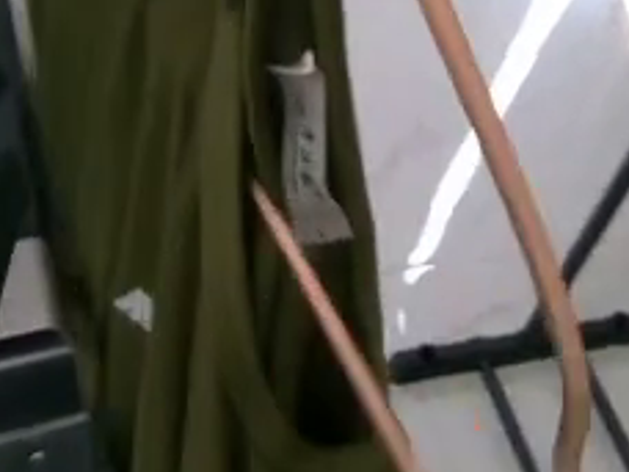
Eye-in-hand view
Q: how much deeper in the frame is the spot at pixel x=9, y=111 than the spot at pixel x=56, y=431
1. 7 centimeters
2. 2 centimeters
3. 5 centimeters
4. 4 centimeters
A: 1
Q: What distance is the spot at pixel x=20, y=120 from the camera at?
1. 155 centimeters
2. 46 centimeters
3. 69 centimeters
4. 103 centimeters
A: 2
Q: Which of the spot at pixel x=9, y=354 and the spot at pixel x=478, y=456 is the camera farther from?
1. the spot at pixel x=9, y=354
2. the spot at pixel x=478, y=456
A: 2
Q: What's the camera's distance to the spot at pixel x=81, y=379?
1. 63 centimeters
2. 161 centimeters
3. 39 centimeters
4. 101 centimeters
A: 3
